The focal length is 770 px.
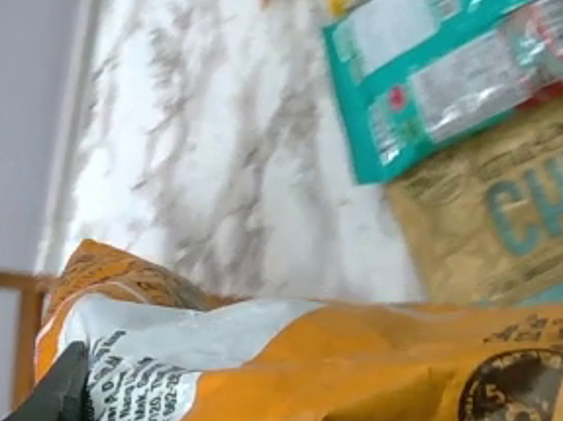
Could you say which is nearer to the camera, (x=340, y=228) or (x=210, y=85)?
(x=340, y=228)

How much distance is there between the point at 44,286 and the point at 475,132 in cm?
29.9

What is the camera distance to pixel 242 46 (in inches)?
25.61

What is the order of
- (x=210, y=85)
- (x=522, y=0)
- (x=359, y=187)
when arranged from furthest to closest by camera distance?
(x=210, y=85), (x=359, y=187), (x=522, y=0)

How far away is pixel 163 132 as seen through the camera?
2.231 ft

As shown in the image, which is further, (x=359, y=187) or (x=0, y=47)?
(x=0, y=47)

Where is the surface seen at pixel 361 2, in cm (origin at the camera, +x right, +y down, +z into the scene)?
(5.5, -14.7, 57.7)

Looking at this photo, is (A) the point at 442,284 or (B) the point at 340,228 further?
(B) the point at 340,228

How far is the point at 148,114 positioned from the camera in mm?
694

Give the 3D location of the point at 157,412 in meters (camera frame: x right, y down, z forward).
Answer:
(-0.016, 0.026, 0.098)

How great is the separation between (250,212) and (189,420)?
0.527 meters

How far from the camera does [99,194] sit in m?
0.709

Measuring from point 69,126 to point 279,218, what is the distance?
0.874 ft

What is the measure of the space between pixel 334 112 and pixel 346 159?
0.126 ft

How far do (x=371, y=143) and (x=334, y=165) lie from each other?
49mm

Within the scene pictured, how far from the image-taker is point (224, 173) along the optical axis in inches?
25.11

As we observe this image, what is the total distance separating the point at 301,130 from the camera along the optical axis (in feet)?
1.996

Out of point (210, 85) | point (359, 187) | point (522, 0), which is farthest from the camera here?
point (210, 85)

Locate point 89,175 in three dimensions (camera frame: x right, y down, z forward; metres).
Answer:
(-0.183, -0.034, 0.720)

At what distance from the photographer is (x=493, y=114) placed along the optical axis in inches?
19.98

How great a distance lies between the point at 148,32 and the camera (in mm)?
711

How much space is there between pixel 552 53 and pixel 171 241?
0.321m

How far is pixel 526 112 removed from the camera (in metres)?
0.523
